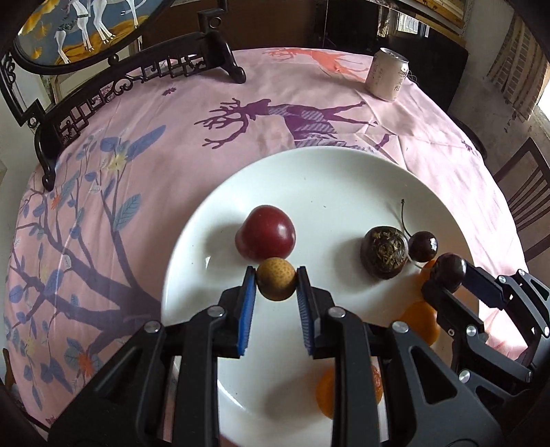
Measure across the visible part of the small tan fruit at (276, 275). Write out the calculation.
Physical size ≈ 2.5 cm
Edge pixels: (276, 257), (276, 301)
Apparent size = 301 - 257 = 44 px
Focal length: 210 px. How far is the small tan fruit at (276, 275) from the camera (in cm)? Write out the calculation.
Depth = focal length * physical size / apparent size = 210 * 2.5 / 44 = 11.9 cm
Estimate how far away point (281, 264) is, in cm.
11.4
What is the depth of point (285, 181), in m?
0.17
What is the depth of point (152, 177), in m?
0.19
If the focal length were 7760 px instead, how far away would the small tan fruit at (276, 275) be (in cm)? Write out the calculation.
Depth = focal length * physical size / apparent size = 7760 * 2.5 / 44 = 440.9 cm
